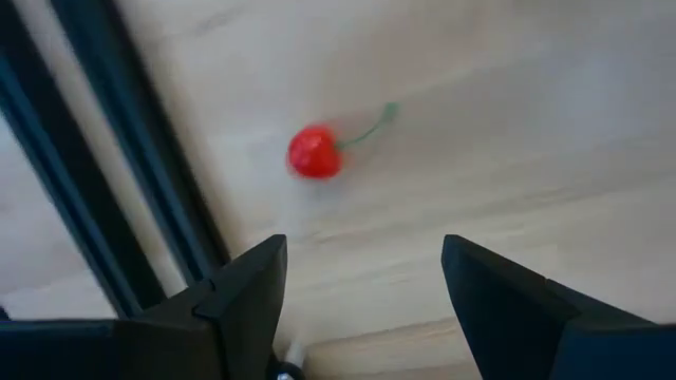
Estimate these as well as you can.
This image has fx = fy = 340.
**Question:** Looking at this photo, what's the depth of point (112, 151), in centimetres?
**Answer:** 18.9cm

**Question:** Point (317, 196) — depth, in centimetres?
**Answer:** 18.2cm

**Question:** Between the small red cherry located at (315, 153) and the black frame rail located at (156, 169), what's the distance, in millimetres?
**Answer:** 85mm

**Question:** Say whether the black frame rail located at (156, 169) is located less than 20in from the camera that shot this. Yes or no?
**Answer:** Yes

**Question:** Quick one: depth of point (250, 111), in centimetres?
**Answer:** 17.4cm

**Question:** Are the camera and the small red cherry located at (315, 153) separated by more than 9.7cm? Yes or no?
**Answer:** Yes

